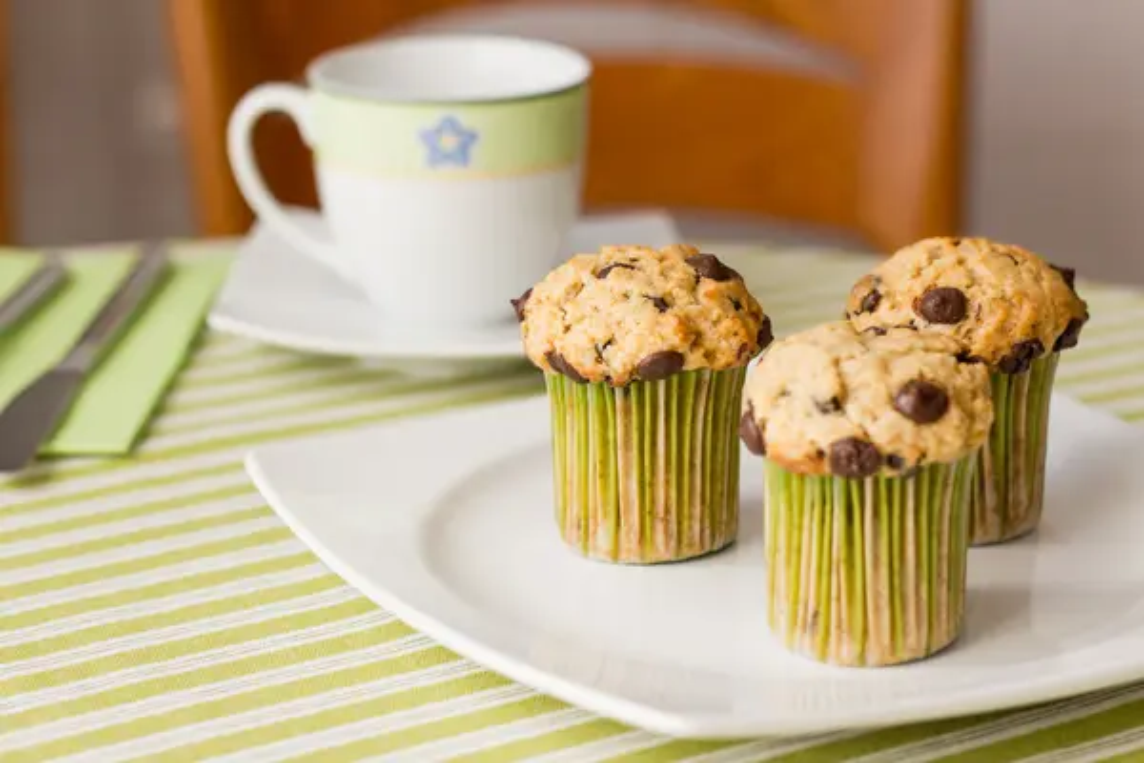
The white and green teacup at (433, 166) or the baked crust of muffin at (641, 315), which one's closer? Answer in a sentence.

Of the baked crust of muffin at (641, 315) and the white and green teacup at (433, 166), nearest the camera position is the baked crust of muffin.

If I'm looking through this camera, how far away is the white saucer at (351, 321)? Answer in a sentence.

Looking through the camera, the white saucer at (351, 321) is about 71.7 cm away.

Let me know the depth of the muffin at (866, 489). Answer in a sentence.

In camera coordinates, the muffin at (866, 489) has a depth of 52.1 cm.

Estimate the camera's range to point (517, 529). Answer in a sentence.

The estimated depth of point (517, 529) from the camera is 59.1 cm.

Which of the two, the cup handle at (254, 178) or the green striped muffin liner at (868, 563), is further from the camera? Answer in a sentence.

Given the cup handle at (254, 178) and the green striped muffin liner at (868, 563), the farther one from the lens is the cup handle.

